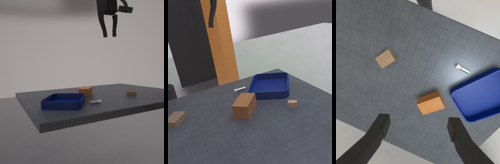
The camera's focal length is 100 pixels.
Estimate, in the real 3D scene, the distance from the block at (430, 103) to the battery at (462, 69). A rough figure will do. 17cm.
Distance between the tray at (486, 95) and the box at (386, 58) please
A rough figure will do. 40cm.
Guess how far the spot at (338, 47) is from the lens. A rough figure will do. 41cm.
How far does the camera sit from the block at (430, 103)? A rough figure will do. 38cm.
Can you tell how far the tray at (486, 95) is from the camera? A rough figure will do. 38cm.
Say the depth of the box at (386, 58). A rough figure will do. 38cm.
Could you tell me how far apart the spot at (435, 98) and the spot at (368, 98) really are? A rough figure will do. 33cm.
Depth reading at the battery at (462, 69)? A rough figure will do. 35cm.
